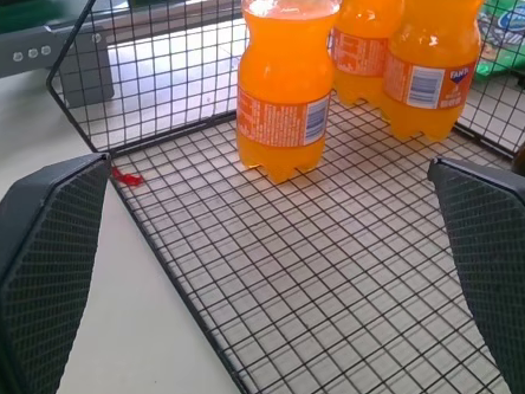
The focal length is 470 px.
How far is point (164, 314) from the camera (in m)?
0.241
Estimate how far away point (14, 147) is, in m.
0.376
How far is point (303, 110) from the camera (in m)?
0.293
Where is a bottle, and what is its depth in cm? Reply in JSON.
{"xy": [290, 11], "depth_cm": 26.6}
